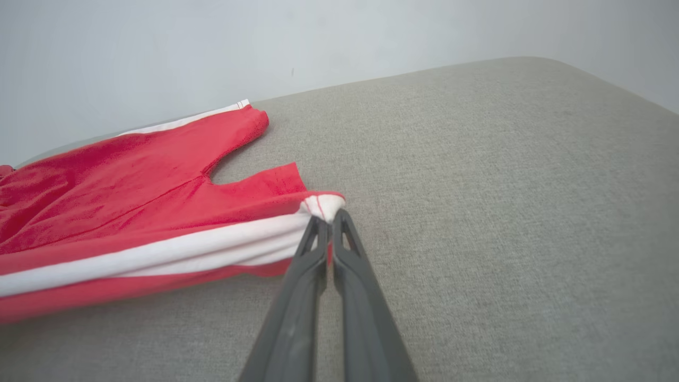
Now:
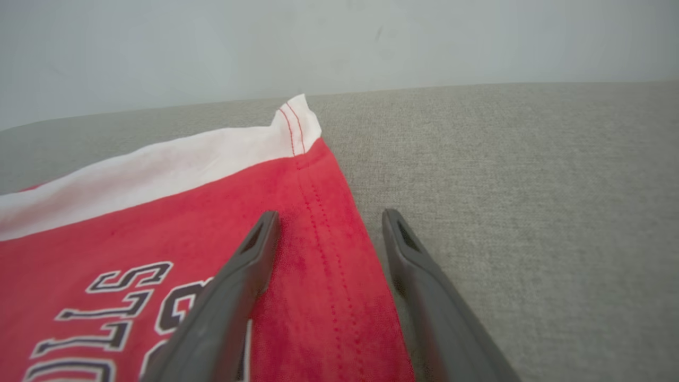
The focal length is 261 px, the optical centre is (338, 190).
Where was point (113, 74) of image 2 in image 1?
[136, 116]
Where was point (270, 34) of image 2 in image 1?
[235, 79]
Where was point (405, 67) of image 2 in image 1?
[312, 86]
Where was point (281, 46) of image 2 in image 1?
[242, 84]
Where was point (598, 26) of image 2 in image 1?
[400, 49]
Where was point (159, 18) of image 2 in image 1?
[169, 78]
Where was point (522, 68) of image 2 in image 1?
[372, 76]
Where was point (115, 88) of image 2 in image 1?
[137, 125]
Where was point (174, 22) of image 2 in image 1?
[178, 79]
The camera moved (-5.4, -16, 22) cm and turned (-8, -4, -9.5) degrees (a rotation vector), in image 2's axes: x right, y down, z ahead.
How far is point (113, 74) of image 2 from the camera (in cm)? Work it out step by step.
Match in image 1: (136, 116)
Lens distortion: too large to triangulate
Depth ~ 38.6 cm
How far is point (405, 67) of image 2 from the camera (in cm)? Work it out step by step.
Match in image 1: (312, 86)
Lens distortion: small
Corrected for the turn = (312, 86) rotated by (8, 4, 9.5) degrees = (351, 40)
Parallax in x = 351 - 405 = -54 px
Pixels from centre = 351 - 338 = 13 px
Depth = (focal length * move right - pixels from centre * move ahead) / parallax = (261 * (-5.4) - 13 * 22) / (-54) = (-1409.4 - 286) / (-54) = -1695.4 / (-54) = 31.4 cm
